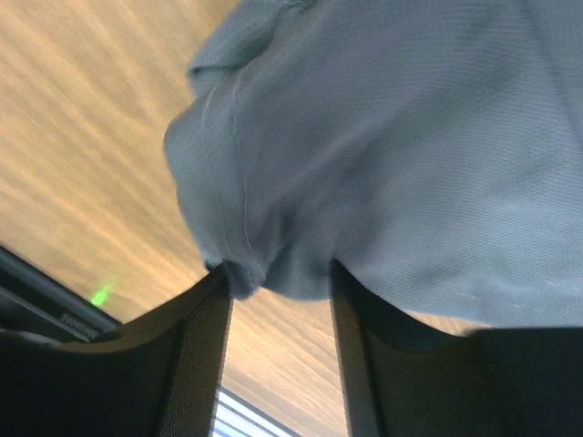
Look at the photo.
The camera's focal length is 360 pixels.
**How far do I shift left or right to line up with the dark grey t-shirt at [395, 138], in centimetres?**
For the dark grey t-shirt: 3.5 cm right.

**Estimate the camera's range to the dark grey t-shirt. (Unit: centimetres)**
Around 10.0 cm.

